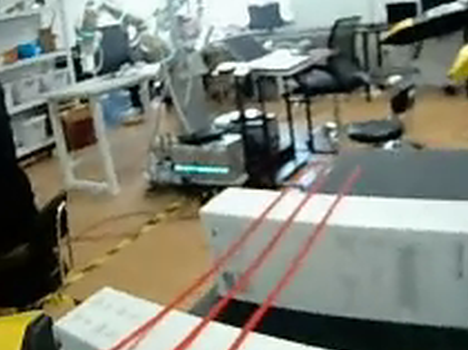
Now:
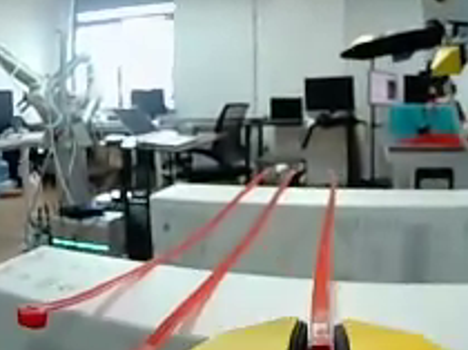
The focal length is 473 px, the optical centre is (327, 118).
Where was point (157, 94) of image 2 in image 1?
[272, 8]
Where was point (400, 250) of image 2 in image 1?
[394, 265]
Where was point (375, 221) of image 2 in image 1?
[374, 239]
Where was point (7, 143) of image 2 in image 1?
[124, 81]
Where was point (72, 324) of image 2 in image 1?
out of view
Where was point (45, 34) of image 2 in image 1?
out of view
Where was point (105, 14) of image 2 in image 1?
out of view
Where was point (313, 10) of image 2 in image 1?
out of view
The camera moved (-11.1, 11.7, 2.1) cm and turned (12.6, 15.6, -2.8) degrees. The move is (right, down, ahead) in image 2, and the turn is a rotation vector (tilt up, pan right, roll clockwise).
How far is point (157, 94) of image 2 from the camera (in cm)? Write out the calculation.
In image 1: (272, 8)
Lens distortion: too large to triangulate
Depth ≈ 542.2 cm
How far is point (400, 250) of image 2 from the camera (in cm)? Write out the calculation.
In image 1: (394, 265)
Lens distortion: too large to triangulate
Depth ≈ 35.0 cm
